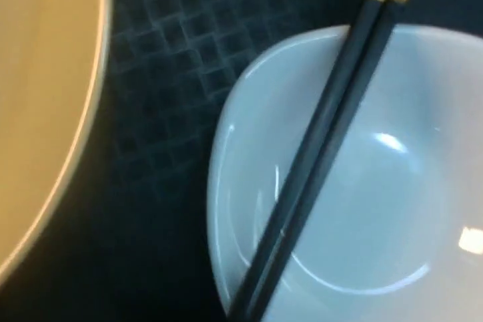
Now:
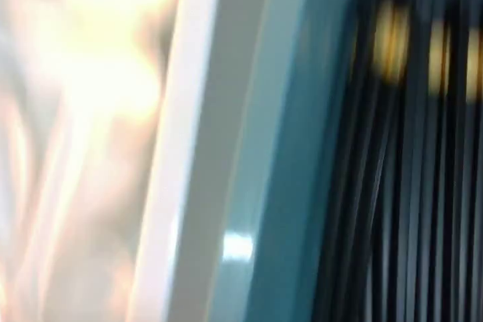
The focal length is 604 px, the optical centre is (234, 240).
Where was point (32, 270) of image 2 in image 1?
out of view
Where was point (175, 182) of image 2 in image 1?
out of view
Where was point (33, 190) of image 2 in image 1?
out of view
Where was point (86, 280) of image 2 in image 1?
out of view
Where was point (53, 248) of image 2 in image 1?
out of view
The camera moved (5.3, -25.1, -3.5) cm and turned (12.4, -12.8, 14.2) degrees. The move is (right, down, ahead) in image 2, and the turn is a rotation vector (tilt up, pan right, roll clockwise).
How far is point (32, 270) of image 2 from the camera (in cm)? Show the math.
In image 1: out of view, so can't triangulate
Depth ≈ 27.2 cm
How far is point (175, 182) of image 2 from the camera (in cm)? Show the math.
In image 1: out of view, so can't triangulate
Depth ≈ 21.9 cm
